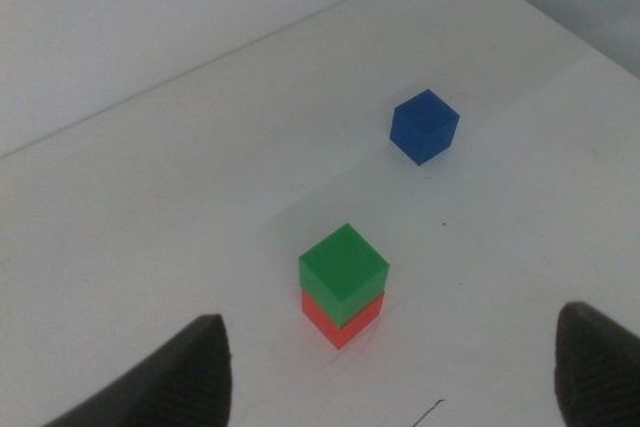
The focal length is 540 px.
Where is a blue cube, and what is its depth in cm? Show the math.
Location: (423, 125)
Edge pixels: (400, 149), (446, 103)
Apparent span = sqrt((446 - 400)^2 + (149 - 103)^2) = 65 px
True span: about 7.2 cm
Distance = focal length * true span / apparent span = 540 * 7.2 / 65 = 59.8 cm
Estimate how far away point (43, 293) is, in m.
0.49
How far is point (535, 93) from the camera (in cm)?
68.8
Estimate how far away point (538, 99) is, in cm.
68.2
